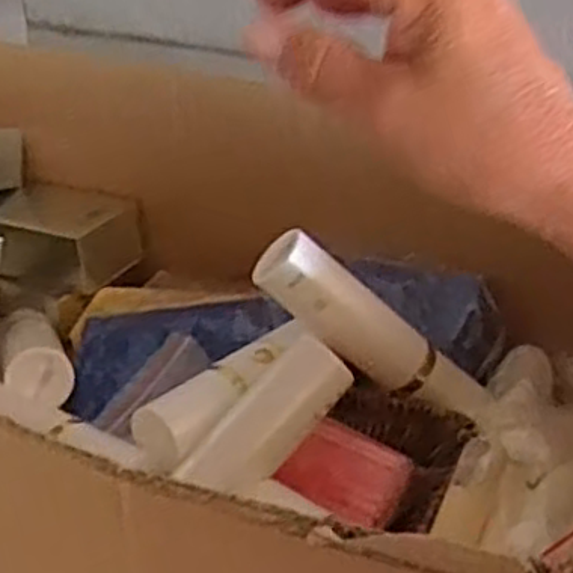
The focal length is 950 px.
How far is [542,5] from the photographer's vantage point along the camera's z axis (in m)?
0.750

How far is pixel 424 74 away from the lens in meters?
0.274

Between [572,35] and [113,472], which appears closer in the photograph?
[113,472]

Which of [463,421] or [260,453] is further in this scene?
[463,421]

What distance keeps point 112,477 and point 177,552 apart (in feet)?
0.120

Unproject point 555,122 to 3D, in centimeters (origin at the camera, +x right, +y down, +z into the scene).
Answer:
(8.0, -4.8, 27.3)

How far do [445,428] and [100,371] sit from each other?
22.5 centimetres

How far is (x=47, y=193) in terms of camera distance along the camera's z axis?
2.736 feet

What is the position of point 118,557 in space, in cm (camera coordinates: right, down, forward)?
(-6.4, 10.4, 37.6)

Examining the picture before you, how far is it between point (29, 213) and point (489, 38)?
0.627m

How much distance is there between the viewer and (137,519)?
1.165ft

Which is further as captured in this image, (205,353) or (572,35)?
(572,35)

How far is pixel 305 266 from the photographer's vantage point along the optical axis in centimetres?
55.6

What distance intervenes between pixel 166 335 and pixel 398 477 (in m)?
0.192

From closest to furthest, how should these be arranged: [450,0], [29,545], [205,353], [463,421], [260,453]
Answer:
[450,0], [29,545], [260,453], [463,421], [205,353]

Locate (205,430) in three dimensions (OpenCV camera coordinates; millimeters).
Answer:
(-44, 79, 527)

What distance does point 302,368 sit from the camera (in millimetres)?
524

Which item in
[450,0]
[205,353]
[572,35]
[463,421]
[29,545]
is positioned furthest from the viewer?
[572,35]

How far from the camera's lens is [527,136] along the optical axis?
0.892 feet

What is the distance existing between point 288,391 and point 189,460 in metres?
0.065

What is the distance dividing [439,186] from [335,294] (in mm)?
275

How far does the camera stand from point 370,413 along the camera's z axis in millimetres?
605

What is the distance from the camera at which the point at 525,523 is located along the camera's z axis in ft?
1.523
